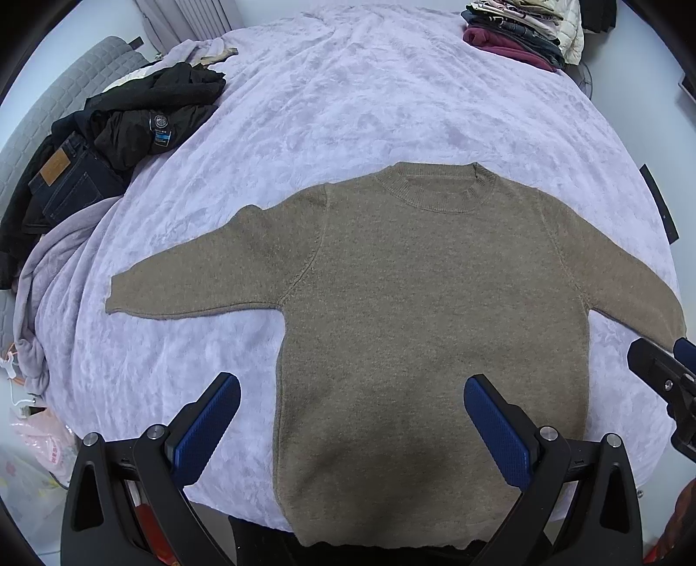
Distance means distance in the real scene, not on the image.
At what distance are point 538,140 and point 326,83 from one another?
1.524 feet

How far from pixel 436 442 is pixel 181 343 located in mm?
371

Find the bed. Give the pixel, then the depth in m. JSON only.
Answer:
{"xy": [348, 96], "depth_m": 0.443}

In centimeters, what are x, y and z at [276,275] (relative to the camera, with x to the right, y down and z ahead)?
(-9.6, -2.9, 34.7)

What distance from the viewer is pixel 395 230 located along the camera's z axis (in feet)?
1.122

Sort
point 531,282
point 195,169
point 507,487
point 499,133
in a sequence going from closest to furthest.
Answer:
point 507,487, point 531,282, point 499,133, point 195,169

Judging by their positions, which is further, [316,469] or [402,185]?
[402,185]

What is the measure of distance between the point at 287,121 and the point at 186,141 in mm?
284

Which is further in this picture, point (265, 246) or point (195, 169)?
point (195, 169)

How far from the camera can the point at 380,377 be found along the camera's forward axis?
28.7cm

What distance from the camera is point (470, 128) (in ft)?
1.208

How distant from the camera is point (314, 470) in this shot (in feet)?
0.865

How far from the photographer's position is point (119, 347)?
0.357 meters

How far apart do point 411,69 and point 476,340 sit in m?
0.602

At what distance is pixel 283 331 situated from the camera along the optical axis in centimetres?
33.1

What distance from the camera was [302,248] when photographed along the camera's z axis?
0.352 meters

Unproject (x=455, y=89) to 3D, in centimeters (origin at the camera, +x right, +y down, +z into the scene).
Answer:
(22.7, -44.3, 41.1)

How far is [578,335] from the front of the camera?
0.260 metres
